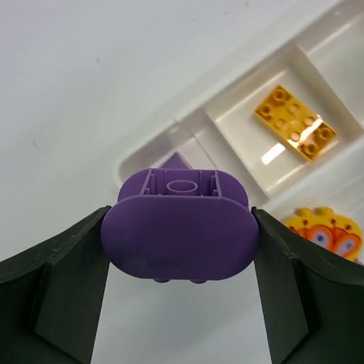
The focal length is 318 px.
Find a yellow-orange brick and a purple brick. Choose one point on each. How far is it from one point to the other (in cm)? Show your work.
Yellow-orange brick: pixel (296, 124), depth ~ 25.5 cm
Purple brick: pixel (180, 236), depth ~ 12.3 cm
Offset in the image plane ~ 10.8 cm
Depth offset = 25.5 - 12.3 = 13.2 cm
Total distance = sqrt(offset in the image plane**2 + depth offset**2) = sqrt(10.8**2 + 13.2**2) = 17.1 cm
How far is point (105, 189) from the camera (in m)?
0.31
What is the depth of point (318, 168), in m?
0.22
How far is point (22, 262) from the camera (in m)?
0.08
